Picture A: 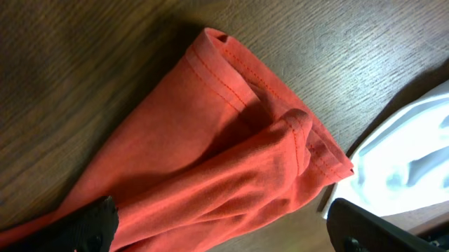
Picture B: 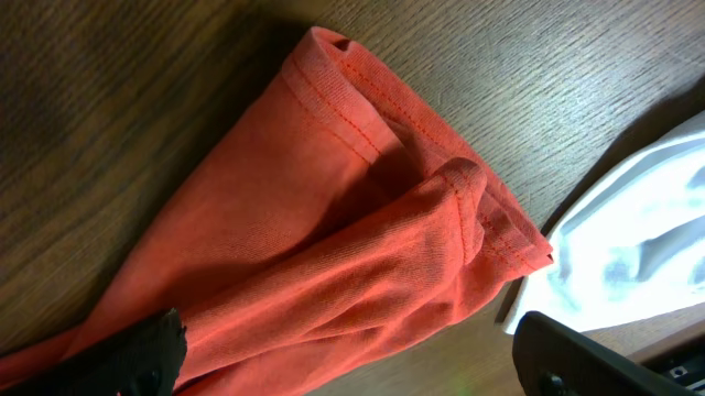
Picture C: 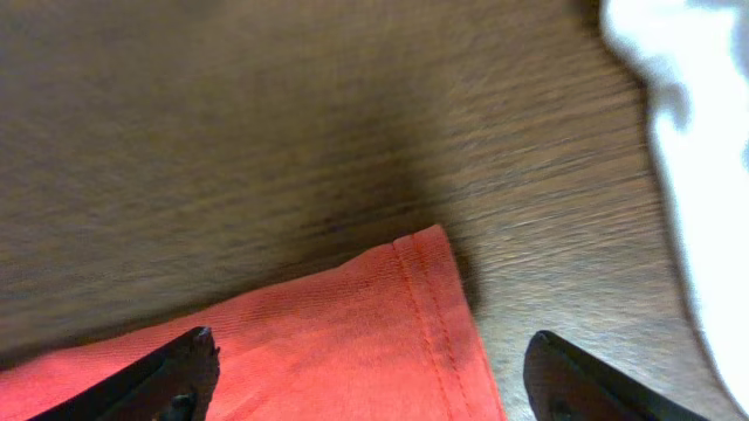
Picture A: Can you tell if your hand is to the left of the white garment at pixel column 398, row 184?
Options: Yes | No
Yes
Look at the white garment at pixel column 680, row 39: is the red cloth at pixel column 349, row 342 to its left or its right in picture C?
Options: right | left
left
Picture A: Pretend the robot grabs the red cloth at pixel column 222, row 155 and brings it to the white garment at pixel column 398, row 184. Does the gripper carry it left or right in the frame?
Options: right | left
right
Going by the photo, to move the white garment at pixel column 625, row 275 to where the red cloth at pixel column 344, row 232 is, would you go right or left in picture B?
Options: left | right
left
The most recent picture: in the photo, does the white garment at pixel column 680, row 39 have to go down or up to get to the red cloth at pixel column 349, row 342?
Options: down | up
down
